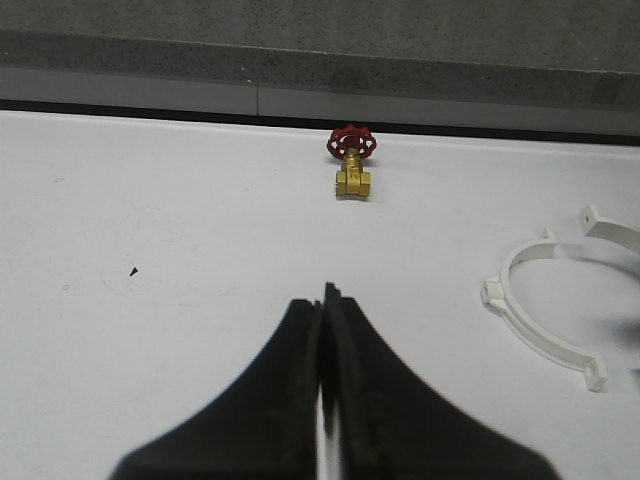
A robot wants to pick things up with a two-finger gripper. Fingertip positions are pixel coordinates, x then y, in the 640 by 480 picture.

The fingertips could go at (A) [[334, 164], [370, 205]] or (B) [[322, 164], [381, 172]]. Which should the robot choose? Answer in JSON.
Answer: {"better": "B", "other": "finger_hits_object"}

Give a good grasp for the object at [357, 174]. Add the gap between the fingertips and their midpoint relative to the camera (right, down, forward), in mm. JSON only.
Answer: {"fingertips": [[320, 165], [381, 167]], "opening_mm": 63, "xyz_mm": [32, -54, 510]}

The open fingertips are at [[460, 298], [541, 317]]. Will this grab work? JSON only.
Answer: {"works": true}

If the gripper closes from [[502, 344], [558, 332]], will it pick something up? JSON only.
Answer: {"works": true}

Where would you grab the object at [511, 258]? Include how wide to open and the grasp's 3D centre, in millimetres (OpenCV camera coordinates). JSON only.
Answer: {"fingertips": [[470, 293], [519, 298]], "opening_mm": 41, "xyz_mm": [145, 65, 410]}

